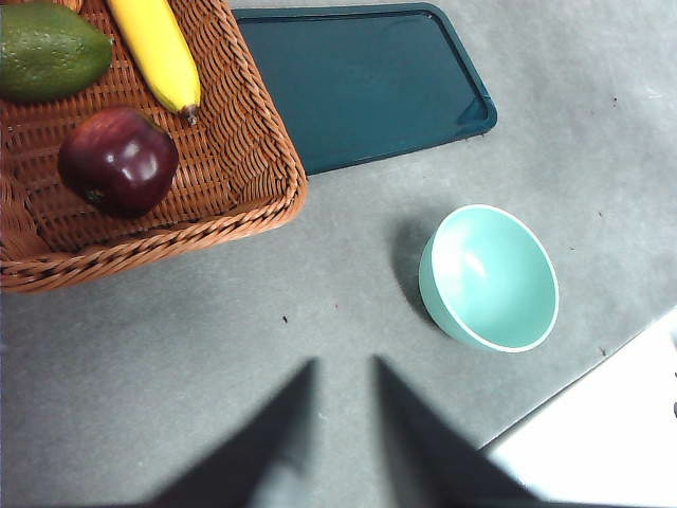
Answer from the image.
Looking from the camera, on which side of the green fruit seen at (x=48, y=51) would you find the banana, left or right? right
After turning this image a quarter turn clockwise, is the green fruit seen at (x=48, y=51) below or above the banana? above
